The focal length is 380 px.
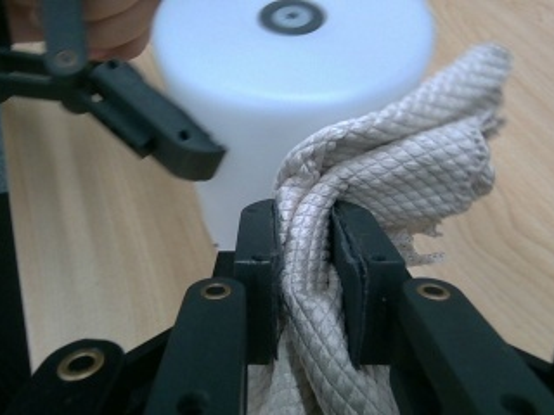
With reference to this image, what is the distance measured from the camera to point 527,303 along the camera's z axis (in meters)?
0.184

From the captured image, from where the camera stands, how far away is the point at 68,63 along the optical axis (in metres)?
0.095

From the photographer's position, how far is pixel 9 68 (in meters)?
0.105

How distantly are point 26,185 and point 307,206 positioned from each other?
211 millimetres

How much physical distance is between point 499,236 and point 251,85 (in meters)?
0.173

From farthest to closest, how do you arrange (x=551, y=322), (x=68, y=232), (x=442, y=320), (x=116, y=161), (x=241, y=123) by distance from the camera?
(x=116, y=161)
(x=68, y=232)
(x=551, y=322)
(x=241, y=123)
(x=442, y=320)

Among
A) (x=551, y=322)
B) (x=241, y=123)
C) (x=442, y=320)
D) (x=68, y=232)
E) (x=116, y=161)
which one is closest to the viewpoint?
(x=442, y=320)

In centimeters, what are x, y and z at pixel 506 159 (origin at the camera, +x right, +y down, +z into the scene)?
(14.0, -2.9, 23.1)

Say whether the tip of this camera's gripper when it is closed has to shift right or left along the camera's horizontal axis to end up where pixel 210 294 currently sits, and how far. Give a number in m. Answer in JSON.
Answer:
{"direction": "left", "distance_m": 0.019}

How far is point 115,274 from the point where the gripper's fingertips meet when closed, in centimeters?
12.6

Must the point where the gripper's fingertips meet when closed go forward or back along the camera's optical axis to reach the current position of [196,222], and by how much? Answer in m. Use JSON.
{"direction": "forward", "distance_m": 0.098}

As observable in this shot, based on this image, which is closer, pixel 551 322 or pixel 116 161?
pixel 551 322

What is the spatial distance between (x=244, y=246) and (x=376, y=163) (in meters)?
0.037

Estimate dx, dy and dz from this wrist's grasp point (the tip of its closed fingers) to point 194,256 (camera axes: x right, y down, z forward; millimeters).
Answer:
(-51, 20, 87)

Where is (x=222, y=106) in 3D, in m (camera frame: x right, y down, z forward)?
(-0.014, -0.026, 0.095)

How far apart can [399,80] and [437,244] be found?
0.129 m

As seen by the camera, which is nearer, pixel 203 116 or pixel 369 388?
pixel 369 388

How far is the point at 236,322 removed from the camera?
6.0 centimetres

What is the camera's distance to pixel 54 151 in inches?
9.43

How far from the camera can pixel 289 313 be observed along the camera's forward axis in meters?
0.081

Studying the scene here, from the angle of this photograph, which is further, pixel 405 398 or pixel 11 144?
pixel 11 144

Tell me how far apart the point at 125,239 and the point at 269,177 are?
14.1 centimetres

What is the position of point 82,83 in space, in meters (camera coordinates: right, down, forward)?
(-0.052, -0.033, 0.099)

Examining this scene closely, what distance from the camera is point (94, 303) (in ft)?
0.613

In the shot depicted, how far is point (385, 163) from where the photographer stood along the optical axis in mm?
87

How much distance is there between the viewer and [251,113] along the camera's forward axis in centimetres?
9.5

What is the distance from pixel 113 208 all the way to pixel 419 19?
0.182 meters
